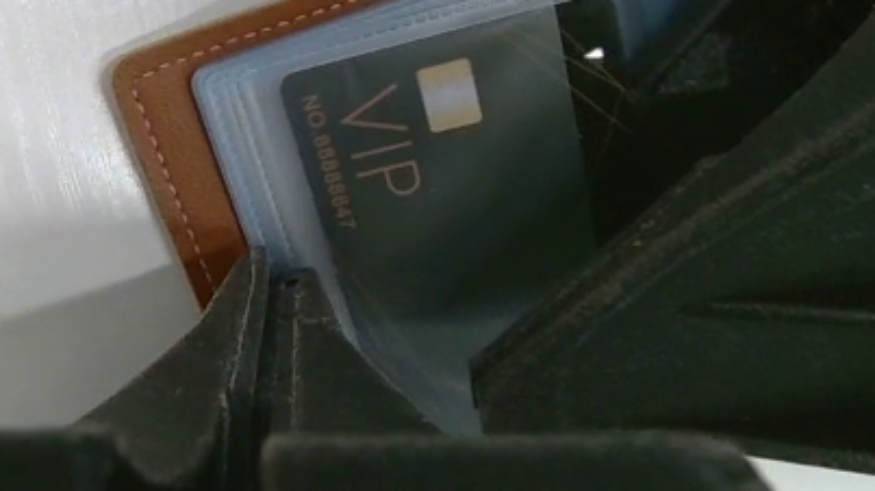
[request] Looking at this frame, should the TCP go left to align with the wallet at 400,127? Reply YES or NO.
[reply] NO
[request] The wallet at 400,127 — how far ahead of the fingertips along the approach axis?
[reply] 0.018 metres
